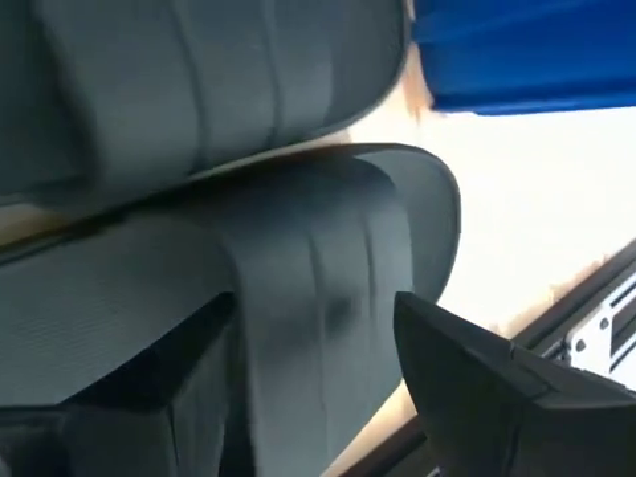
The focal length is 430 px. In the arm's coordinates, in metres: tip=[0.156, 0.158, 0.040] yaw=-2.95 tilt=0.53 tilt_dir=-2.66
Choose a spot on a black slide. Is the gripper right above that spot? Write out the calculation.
Black slide: at (301, 292)
Spot straight below the gripper: (314, 303)
Offset right in the image ≈ -0.003 m
Offset up in the image ≈ 0.004 m
Image right, in the arm's axes = (cos(yaw), sin(yaw)) = (cos(-2.95), sin(-2.95)) = (-0.982, -0.190)
Image up, in the arm's axes = (-sin(yaw), cos(yaw)) = (0.190, -0.982)
Move = offset right × image right + offset up × image up = -0.003 × (-0.982, -0.190) + 0.004 × (0.190, -0.982) = (0.004, -0.003) m
New position = tip + move = (0.156, 0.158) + (0.004, -0.003) = (0.160, 0.155) m
Length of the move = √(0.004² + (-0.003)²) = 0.005 m
Lined up (within 0.02 m)? 0.005 < 0.02, so yes
